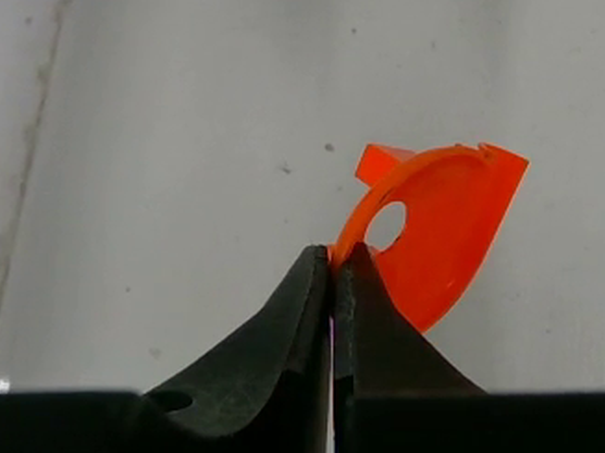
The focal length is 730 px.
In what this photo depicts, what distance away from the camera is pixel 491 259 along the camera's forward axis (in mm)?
342

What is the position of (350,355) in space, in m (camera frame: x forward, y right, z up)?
(0.091, 0.006, -0.016)

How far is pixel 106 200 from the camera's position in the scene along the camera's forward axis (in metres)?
0.447

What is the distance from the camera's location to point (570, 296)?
323 mm

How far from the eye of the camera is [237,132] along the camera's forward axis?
0.420 metres

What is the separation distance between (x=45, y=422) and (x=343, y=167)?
35.4cm

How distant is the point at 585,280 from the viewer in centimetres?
32.2

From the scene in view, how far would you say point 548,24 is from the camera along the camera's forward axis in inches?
14.04

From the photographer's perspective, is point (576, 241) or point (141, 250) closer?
point (576, 241)

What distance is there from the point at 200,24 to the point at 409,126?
15.8 centimetres

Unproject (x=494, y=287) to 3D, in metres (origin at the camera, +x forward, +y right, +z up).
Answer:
(0.338, 0.090, -0.028)

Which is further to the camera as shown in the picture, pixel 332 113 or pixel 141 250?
pixel 141 250

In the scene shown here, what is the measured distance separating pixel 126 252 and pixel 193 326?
0.212ft

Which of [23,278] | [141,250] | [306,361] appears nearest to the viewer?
[306,361]

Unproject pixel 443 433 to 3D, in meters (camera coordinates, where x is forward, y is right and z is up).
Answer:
(0.033, 0.006, -0.009)

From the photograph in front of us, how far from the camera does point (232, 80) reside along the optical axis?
1.412 ft

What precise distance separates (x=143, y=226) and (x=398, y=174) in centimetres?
30.7

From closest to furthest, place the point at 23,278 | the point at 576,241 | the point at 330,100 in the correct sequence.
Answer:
the point at 576,241
the point at 330,100
the point at 23,278

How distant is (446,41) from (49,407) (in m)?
0.369

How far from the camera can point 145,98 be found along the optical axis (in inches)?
17.88

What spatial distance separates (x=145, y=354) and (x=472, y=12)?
0.254 m

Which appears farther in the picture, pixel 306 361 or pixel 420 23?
pixel 420 23

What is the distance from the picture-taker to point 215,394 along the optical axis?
0.079 m
